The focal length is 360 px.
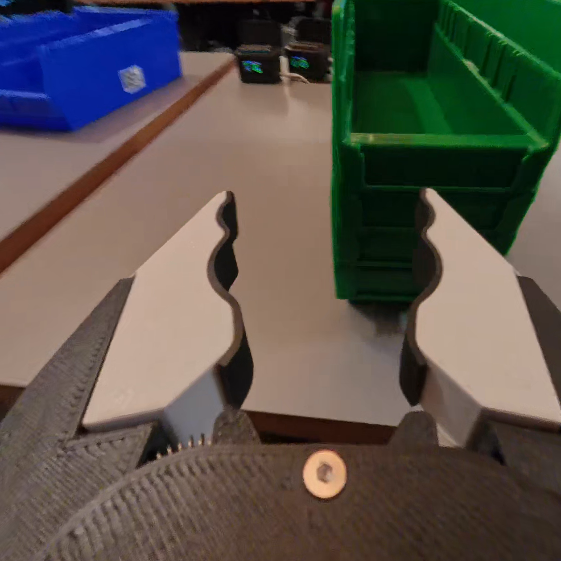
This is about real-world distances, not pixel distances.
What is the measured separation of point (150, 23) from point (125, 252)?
440 mm

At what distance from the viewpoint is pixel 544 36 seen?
14.0cm

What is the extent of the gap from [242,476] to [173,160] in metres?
0.44

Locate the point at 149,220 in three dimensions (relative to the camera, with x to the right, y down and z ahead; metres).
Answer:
(-0.120, -0.060, 0.356)

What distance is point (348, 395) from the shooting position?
0.22 metres

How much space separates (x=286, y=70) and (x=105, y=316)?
0.71 meters

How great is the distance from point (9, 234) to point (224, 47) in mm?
2066

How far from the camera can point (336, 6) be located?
0.14 m

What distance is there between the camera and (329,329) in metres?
0.25

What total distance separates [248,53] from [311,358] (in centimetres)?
56.7

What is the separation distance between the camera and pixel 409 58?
35.4 centimetres

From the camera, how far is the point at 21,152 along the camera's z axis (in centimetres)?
46.5

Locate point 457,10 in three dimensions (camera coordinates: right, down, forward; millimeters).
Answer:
(144, -221, 247)

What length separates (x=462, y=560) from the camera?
45 mm

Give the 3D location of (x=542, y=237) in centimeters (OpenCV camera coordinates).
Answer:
(23.3, -3.8, 28.6)

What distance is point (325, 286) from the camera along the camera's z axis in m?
0.28

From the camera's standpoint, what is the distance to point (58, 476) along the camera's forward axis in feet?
0.21
